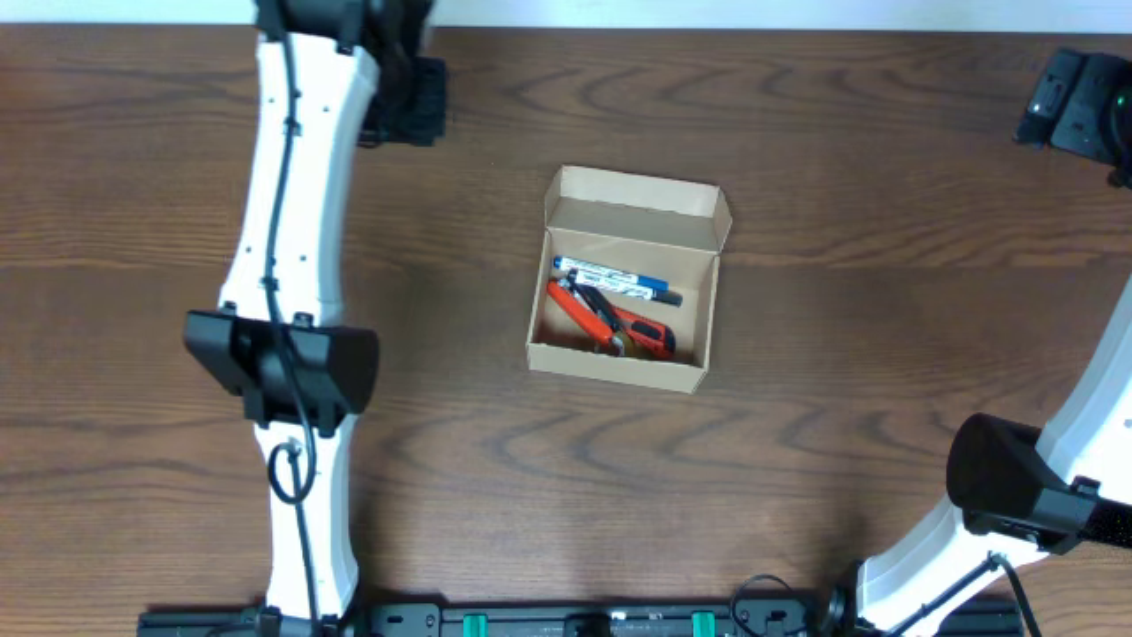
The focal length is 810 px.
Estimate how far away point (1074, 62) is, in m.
0.559
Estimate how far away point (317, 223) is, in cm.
50.4
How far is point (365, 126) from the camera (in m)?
0.676
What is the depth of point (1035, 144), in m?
0.578
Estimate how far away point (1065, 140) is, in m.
0.548
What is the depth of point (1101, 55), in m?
0.536
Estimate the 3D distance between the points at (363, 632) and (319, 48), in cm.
50.2
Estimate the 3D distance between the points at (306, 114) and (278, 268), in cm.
9.7
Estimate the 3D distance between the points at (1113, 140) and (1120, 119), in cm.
2.4
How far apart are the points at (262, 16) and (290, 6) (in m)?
0.019
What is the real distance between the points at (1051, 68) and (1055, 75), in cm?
0.6
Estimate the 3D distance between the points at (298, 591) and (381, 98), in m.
0.399
